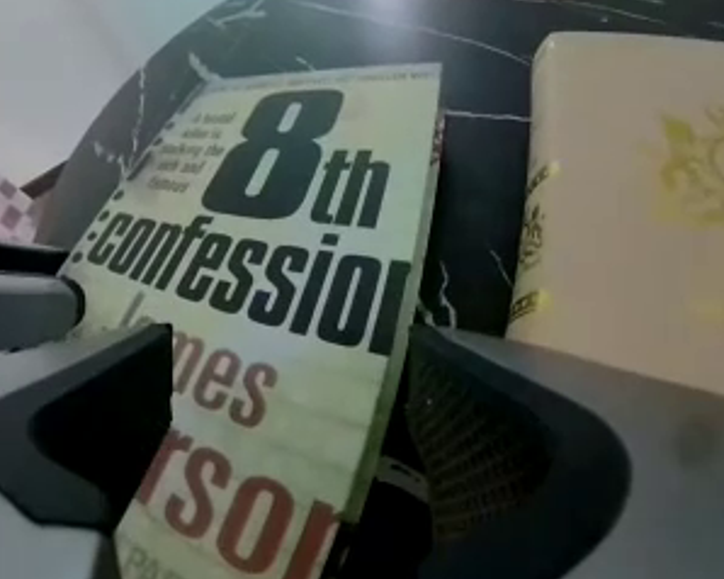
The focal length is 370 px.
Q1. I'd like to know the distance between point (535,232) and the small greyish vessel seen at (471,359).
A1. I can't spot any small greyish vessel.

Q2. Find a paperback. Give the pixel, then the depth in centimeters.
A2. (300,244), 13.7 cm

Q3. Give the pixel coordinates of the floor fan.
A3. I can't see the floor fan here.

